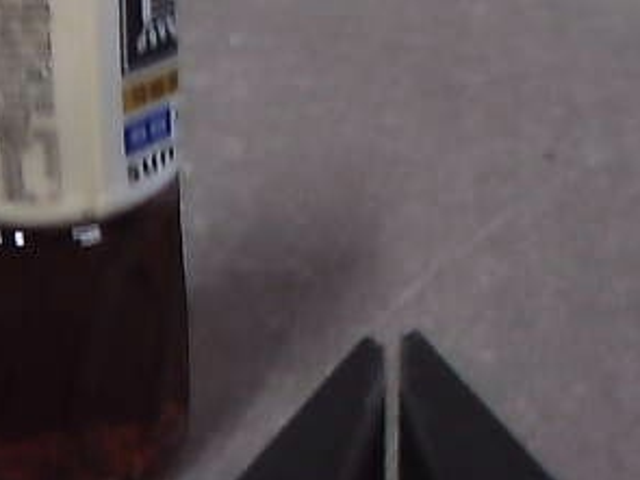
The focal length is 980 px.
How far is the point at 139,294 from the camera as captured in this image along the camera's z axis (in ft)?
0.793

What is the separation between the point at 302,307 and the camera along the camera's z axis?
0.353 metres

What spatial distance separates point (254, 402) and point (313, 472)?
0.226 meters

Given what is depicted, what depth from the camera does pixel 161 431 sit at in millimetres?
274

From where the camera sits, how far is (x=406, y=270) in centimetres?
37.4

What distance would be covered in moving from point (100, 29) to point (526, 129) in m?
0.313

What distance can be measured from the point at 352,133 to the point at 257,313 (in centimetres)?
13.8

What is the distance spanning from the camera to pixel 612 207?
420 mm

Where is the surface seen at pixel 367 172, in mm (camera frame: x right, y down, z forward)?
(21, -30, 431)

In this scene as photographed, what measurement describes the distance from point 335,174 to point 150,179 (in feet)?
0.679

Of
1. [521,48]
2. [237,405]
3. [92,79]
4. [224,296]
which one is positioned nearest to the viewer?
[92,79]

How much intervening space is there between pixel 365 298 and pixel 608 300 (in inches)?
3.63

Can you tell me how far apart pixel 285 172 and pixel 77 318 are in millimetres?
200

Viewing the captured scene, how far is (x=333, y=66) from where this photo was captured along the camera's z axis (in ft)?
1.695

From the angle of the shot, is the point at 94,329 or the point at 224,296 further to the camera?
the point at 224,296

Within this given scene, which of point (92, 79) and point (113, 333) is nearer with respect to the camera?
point (92, 79)

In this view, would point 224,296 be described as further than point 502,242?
No

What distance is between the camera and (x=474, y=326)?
1.149ft

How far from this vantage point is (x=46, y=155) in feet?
0.684

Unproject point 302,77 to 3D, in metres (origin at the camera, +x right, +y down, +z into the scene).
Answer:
(-0.009, -0.085, 0.504)

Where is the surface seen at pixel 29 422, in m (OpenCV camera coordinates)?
(-0.071, 0.044, 0.253)

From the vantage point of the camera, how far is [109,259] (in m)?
0.230

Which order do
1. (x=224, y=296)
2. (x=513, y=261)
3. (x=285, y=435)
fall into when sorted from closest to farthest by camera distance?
1. (x=285, y=435)
2. (x=224, y=296)
3. (x=513, y=261)
